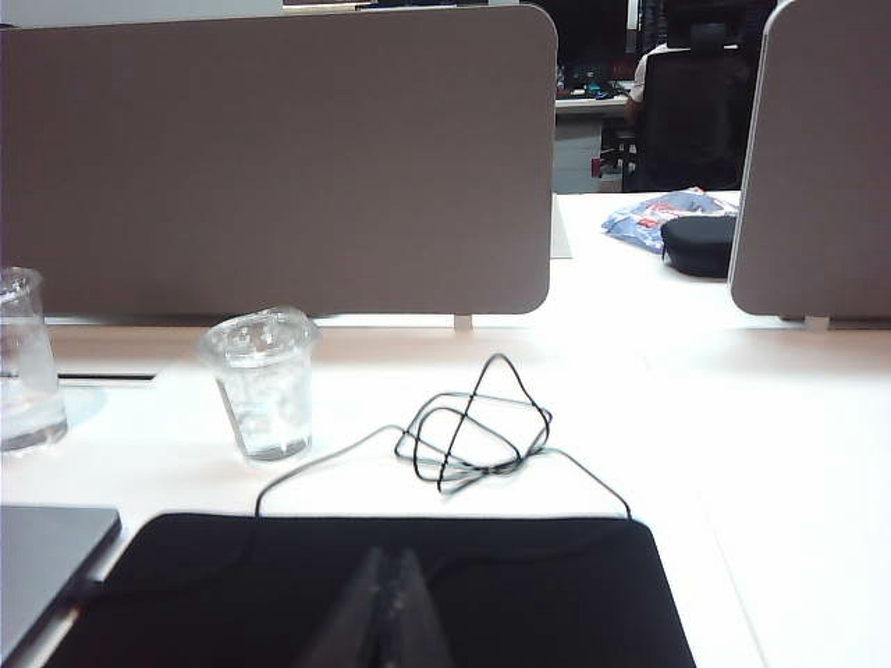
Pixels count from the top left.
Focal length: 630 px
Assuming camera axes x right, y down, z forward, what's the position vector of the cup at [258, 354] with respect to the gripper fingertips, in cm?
(-14.0, -2.0, 38.7)

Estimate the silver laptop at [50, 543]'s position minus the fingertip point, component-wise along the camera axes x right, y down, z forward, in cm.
(-26.1, 10.5, 32.9)

